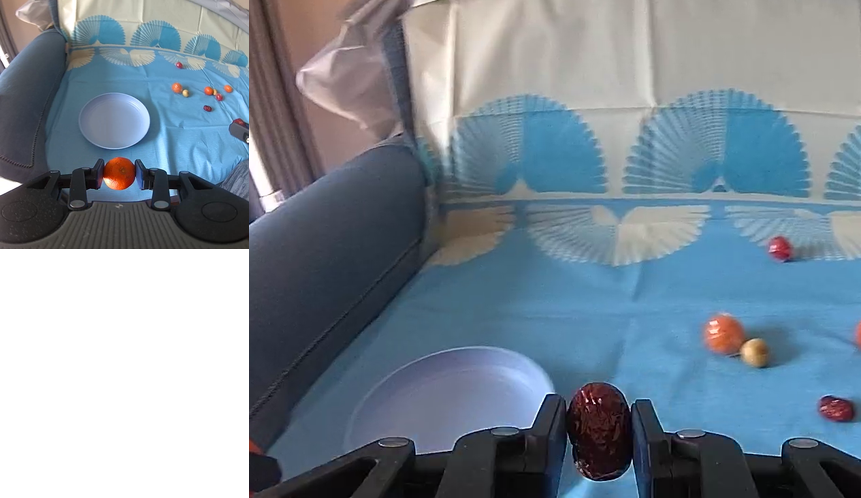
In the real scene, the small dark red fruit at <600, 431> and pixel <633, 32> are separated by 67.6 centimeters, point to point.
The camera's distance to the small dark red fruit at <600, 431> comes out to 12.4 centimeters.
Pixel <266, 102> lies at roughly 100.7 centimeters from the camera.
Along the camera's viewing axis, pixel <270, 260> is 53.9 centimeters out.
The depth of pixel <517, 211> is 80.6 centimeters.
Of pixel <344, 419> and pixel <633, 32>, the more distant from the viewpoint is pixel <633, 32>.
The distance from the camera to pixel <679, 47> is 67.4 centimeters.
